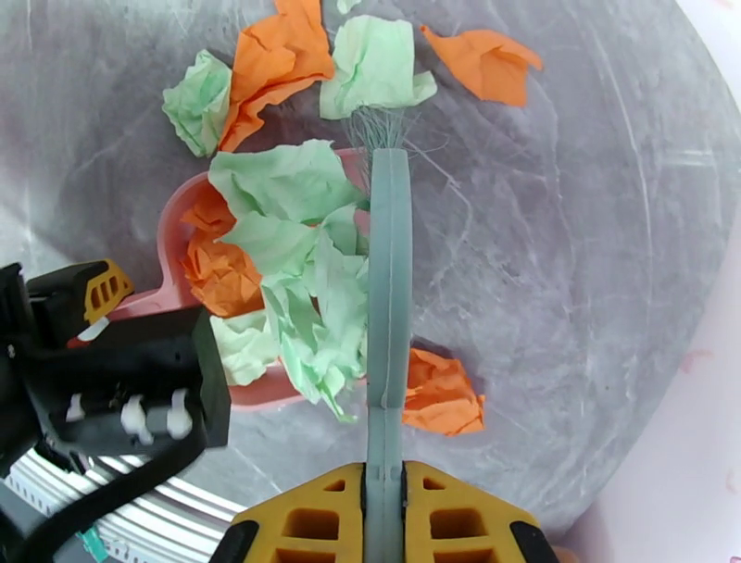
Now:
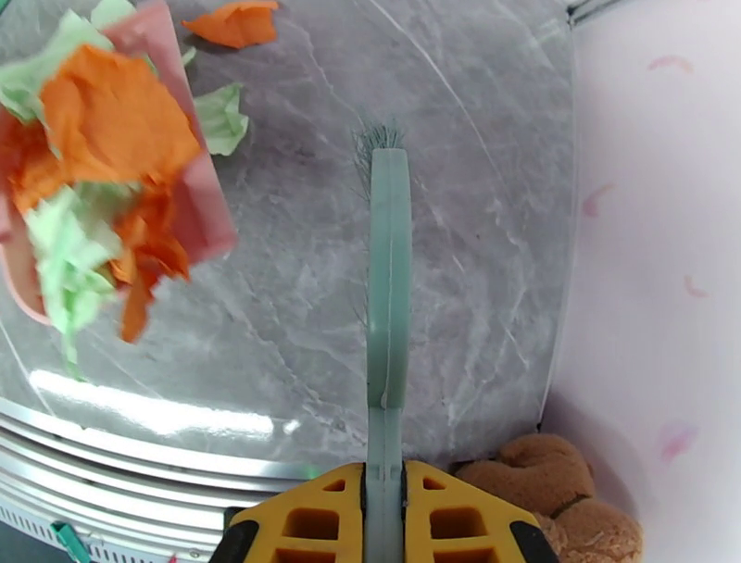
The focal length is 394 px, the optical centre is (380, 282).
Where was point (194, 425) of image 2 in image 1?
hidden
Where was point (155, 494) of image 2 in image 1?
[208, 533]
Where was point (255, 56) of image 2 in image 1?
[496, 119]
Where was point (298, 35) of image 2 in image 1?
[547, 113]
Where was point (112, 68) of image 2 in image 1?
moved
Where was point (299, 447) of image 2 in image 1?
hidden
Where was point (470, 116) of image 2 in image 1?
[652, 268]
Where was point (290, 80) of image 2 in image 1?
[525, 171]
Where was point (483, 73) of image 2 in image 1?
[676, 222]
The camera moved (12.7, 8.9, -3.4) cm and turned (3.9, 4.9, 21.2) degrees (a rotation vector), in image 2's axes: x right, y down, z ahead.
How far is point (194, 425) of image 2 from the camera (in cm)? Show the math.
Match in image 1: hidden, so can't triangulate
Estimated depth ≈ 28.4 cm
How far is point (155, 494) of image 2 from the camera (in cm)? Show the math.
Match in image 1: (208, 533)
Lens distortion: too large to triangulate
Estimated depth ≈ 27.0 cm
